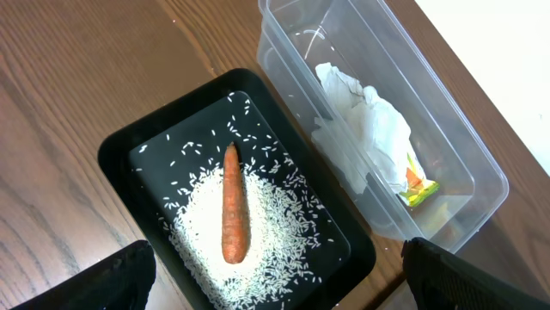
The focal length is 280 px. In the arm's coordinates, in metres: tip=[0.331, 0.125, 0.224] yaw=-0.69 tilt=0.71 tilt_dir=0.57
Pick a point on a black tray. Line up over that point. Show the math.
Black tray: pixel (140, 172)
Going straight down, the gripper lands at: (224, 227)
Gap right in the image ≈ -0.092 m
Gap up in the image ≈ 0.056 m
Image right, in the arm's axes = (cos(yaw), sin(yaw)) = (cos(-0.69), sin(-0.69)) = (0.771, -0.637)
Image up, in the arm's axes = (-sin(yaw), cos(yaw)) = (0.637, 0.771)
Move = gap right · image right + gap up · image up = -0.092 · (0.771, -0.637) + 0.056 · (0.637, 0.771) = (-0.035, 0.102) m
Target = tip + move = (0.331, 0.125) + (-0.035, 0.102) = (0.296, 0.227) m
Length of the move = √((-0.035)² + 0.102²) = 0.108 m
Lined up to begin with (within 0.02 m)? 0.108 ≥ 0.02, so no
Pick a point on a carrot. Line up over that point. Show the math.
Carrot: pixel (234, 214)
Going straight down, the gripper lands at: (224, 227)
Gap right in the image ≈ 0.009 m
Gap up in the image ≈ 0.013 m
Image right, in the arm's axes = (cos(yaw), sin(yaw)) = (cos(-0.69), sin(-0.69)) = (0.771, -0.637)
Image up, in the arm's axes = (-sin(yaw), cos(yaw)) = (0.637, 0.771)
Move = gap right · image right + gap up · image up = 0.009 · (0.771, -0.637) + 0.013 · (0.637, 0.771) = (0.015, 0.004) m
Target = tip + move = (0.331, 0.125) + (0.015, 0.004) = (0.346, 0.129) m
Length of the move = √(0.015² + 0.004²) = 0.016 m
Lined up to begin with (within 0.02 m)? 0.016 < 0.02, so yes
